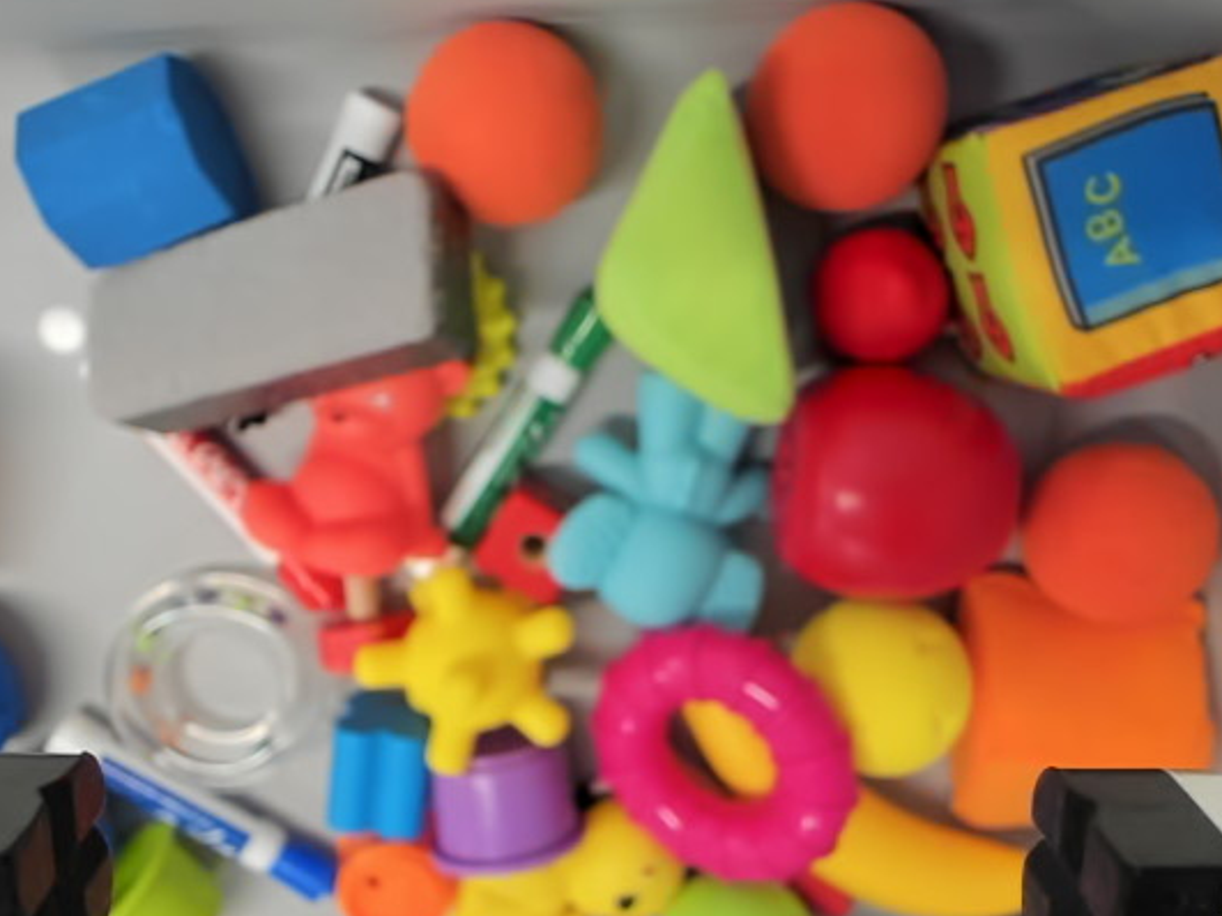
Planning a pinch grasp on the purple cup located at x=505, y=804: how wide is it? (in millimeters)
50

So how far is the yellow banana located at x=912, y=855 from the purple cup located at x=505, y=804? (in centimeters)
15.3

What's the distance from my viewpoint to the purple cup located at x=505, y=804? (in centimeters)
40.3

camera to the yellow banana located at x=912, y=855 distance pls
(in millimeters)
431

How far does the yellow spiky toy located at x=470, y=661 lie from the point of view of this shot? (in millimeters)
387

